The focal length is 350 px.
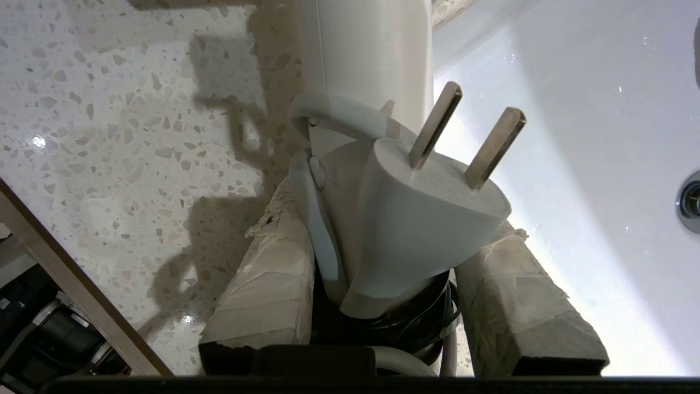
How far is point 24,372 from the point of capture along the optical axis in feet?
2.498

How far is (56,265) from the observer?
50.3 cm

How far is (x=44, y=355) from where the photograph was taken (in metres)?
0.776

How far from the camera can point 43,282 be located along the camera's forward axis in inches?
29.06
